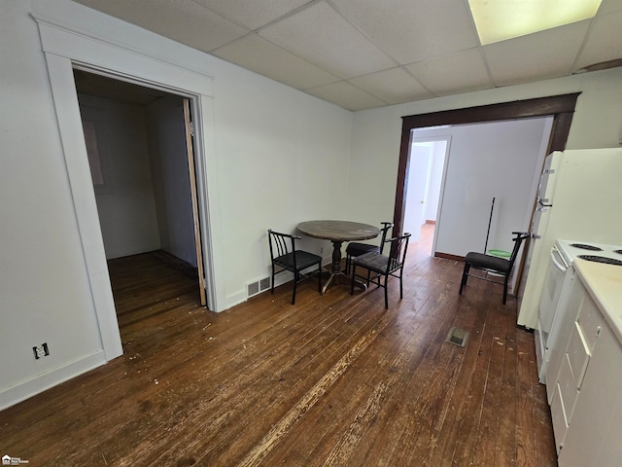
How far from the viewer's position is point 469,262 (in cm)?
305

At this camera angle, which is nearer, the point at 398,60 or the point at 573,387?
the point at 573,387

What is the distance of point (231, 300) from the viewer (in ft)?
8.86

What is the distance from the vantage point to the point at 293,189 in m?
3.21

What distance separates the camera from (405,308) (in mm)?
2773

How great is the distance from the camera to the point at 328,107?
3.50 meters

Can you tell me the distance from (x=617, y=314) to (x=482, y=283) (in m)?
2.72

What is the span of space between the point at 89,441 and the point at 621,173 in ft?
12.6

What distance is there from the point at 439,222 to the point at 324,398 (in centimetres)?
385

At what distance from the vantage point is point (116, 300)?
278 centimetres

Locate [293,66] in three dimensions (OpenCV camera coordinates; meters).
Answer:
(-0.16, -1.55, 2.35)

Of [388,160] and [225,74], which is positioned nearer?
[225,74]

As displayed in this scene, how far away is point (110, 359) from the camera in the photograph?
192cm

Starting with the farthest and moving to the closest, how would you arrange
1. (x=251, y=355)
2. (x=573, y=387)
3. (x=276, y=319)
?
(x=276, y=319), (x=251, y=355), (x=573, y=387)

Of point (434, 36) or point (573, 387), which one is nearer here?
point (573, 387)

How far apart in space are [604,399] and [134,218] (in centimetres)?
532

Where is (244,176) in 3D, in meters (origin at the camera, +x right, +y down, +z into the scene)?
(-0.69, -0.59, 2.59)

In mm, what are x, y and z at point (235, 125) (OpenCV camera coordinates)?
(-725, -1034, 2426)

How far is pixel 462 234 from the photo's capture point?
14.2ft

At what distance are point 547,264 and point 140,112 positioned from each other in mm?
5636

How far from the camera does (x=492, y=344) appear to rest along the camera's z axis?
7.21ft

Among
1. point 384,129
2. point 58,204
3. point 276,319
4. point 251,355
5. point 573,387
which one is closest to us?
point 573,387

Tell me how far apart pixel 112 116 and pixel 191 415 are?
434cm
